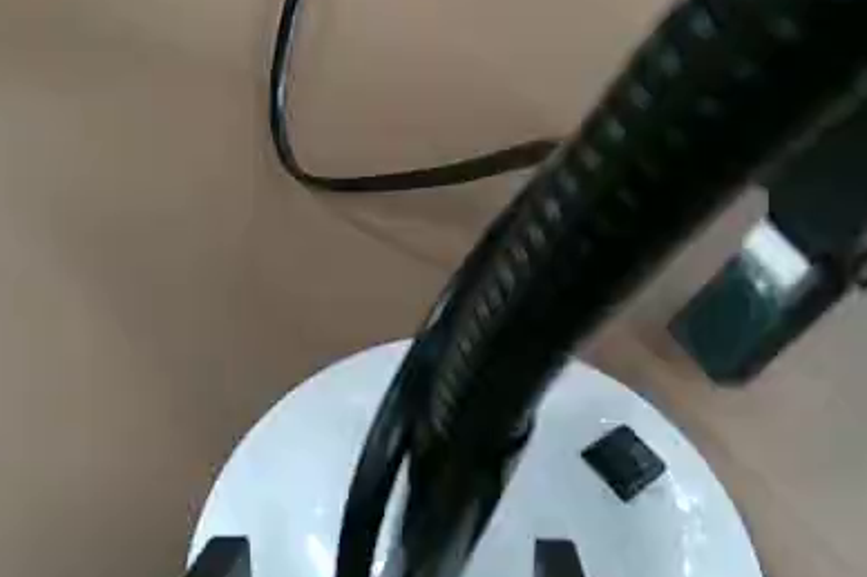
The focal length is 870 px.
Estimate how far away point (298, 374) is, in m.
0.240
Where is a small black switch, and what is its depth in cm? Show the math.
Position in the image: (626, 466)
Endpoints: (602, 439), (647, 485)
Size in the image = √((647 - 602)² + (485 - 439)²) = 64 px
True size ≈ 1.6 cm
Distance from the camera = focal length · true size / size in the image = 870 · 1.6 / 64 = 21.8 cm
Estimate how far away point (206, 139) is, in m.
0.284
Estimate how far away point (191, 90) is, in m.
0.296
